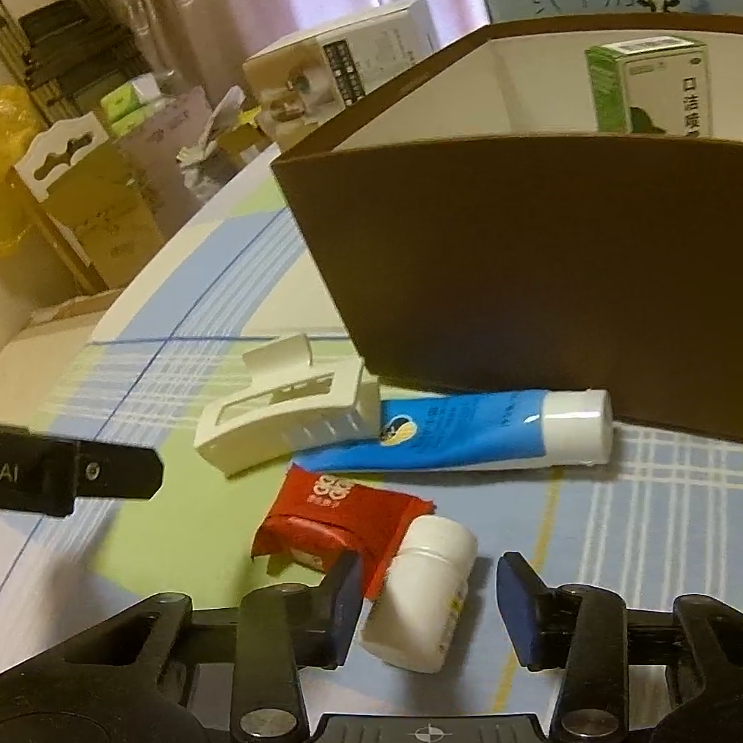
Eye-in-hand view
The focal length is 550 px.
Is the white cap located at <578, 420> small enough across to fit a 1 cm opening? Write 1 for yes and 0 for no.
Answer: 0
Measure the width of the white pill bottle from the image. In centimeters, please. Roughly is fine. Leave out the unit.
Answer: 2
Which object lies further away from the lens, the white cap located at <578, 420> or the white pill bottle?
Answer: white cap
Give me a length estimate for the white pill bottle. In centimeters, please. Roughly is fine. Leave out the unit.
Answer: 4
